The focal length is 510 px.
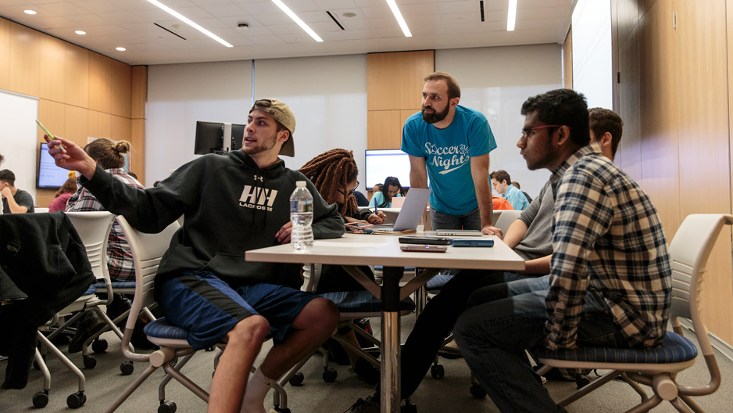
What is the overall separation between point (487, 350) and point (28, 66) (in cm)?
869

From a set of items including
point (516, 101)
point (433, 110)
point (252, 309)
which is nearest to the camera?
point (252, 309)

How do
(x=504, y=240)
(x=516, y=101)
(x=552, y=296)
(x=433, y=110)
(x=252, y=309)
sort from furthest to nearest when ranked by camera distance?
(x=516, y=101) → (x=433, y=110) → (x=504, y=240) → (x=252, y=309) → (x=552, y=296)

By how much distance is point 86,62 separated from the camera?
8781 mm

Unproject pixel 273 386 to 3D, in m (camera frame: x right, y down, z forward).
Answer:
(-0.32, 0.61, 1.74)

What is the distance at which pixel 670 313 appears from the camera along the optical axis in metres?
1.62

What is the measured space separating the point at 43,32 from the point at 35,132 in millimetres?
1574

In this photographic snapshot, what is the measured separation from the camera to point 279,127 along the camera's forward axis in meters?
2.11

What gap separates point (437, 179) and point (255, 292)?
60.5 inches

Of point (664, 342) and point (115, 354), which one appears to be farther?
point (115, 354)

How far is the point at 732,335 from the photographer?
278 centimetres

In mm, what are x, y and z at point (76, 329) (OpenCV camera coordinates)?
(-1712, 728, 3025)

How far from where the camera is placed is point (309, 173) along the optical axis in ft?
8.60

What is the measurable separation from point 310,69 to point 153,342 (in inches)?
322

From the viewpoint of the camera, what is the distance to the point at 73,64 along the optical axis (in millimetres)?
8516

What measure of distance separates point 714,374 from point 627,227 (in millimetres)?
516

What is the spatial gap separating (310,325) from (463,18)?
657 centimetres

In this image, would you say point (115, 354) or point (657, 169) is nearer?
point (115, 354)

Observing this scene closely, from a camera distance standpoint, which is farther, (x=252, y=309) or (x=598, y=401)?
(x=598, y=401)

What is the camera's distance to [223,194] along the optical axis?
1.89m

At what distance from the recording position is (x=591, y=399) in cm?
227

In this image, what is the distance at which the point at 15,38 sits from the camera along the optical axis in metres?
7.48

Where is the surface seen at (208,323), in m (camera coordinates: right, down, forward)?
(-0.46, 0.34, 1.49)
